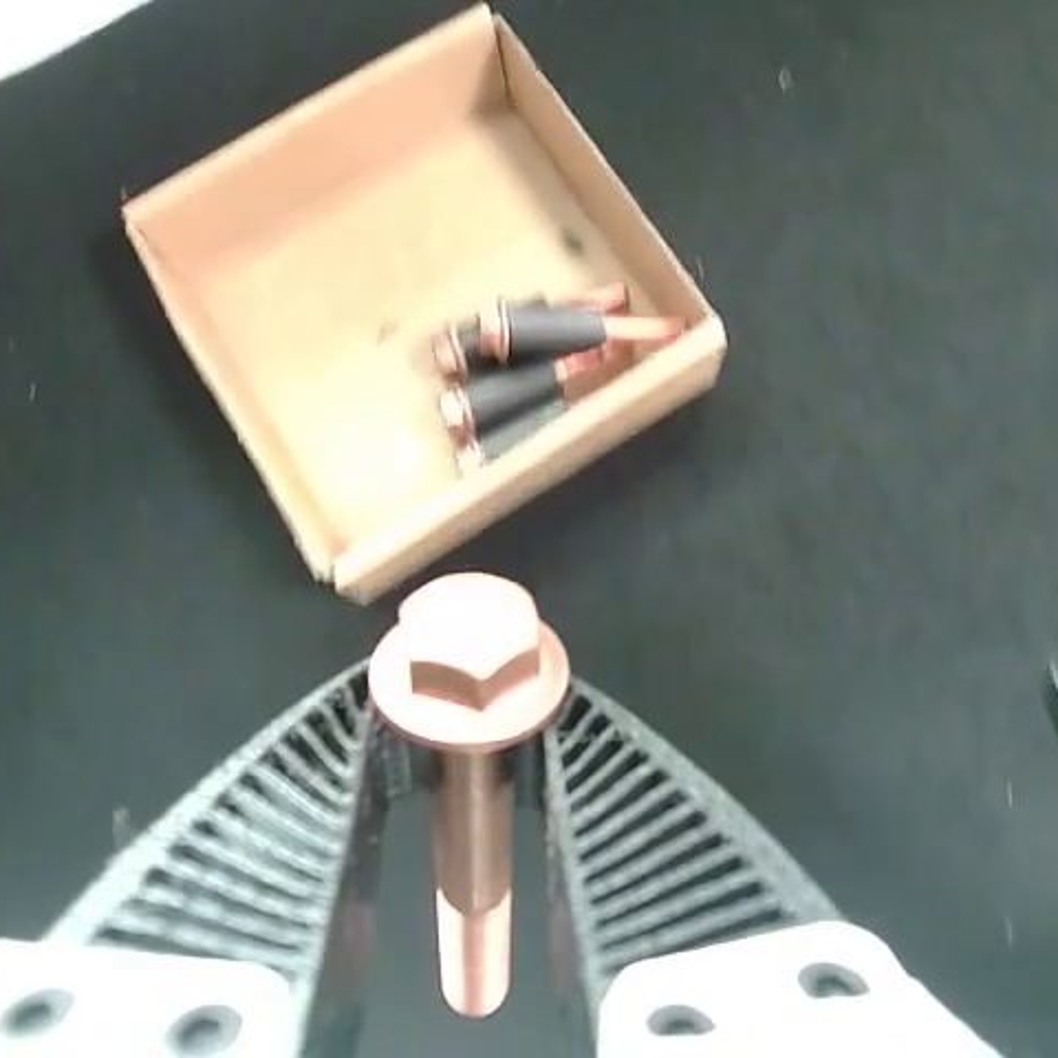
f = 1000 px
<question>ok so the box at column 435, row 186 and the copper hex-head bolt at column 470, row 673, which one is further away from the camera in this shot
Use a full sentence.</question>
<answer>Depth comparison of the box at column 435, row 186 and the copper hex-head bolt at column 470, row 673: the farther is the box.</answer>
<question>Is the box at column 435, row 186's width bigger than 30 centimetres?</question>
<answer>No</answer>
